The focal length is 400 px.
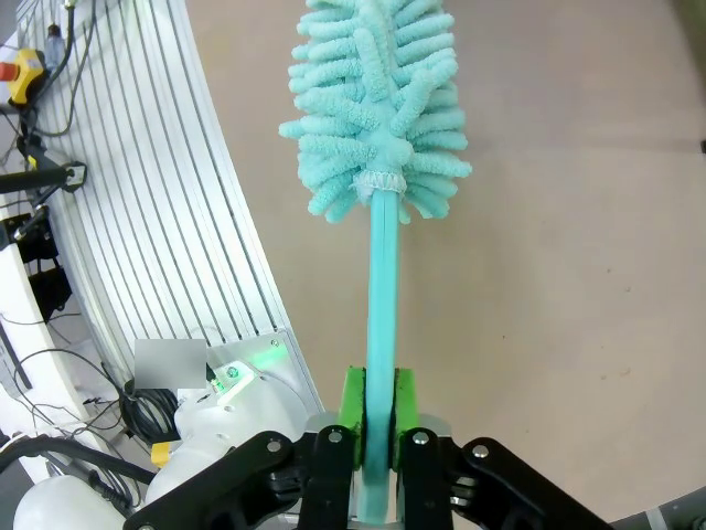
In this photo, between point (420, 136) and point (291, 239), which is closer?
point (420, 136)

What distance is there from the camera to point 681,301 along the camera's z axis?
24.0cm

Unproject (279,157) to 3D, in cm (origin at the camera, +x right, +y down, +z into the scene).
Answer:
(-5.4, -9.9, 32.4)

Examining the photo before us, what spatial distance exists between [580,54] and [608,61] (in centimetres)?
2.2

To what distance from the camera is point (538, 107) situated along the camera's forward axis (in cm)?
24.4

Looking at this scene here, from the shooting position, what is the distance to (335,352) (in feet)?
1.183

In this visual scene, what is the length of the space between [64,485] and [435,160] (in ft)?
1.238

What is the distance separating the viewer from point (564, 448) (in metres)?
0.310

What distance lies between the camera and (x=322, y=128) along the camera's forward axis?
148 mm

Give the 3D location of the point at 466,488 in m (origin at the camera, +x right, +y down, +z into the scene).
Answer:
(0.034, 0.060, 0.100)

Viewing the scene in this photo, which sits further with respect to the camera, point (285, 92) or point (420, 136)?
point (285, 92)

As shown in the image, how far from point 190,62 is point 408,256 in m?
0.407

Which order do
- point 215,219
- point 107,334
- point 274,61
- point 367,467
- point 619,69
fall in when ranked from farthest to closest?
point 107,334, point 215,219, point 274,61, point 619,69, point 367,467

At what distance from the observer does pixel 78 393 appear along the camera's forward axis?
2.099ft

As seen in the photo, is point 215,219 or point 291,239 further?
point 215,219

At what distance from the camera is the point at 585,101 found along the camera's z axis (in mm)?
230

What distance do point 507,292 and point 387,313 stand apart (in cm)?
19.1

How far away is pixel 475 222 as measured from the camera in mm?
285

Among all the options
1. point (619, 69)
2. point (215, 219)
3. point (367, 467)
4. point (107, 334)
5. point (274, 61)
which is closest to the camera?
point (367, 467)

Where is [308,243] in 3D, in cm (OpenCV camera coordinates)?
(-3.0, -2.8, 33.8)

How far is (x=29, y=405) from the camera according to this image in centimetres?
71.6

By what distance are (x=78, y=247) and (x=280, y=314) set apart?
1.461 ft

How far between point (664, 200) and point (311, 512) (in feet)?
1.000
